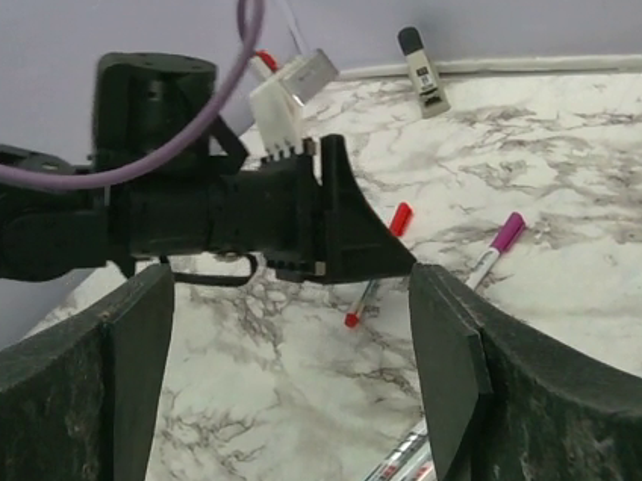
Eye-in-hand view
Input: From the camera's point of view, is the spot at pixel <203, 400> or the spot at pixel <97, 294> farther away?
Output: The spot at pixel <97, 294> is further away.
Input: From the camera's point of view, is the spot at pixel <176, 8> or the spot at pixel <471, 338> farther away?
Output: The spot at pixel <176, 8> is further away.
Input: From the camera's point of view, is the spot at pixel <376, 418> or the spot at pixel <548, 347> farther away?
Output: The spot at pixel <376, 418> is further away.
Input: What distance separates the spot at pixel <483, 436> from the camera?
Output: Estimated at 9.1 cm.
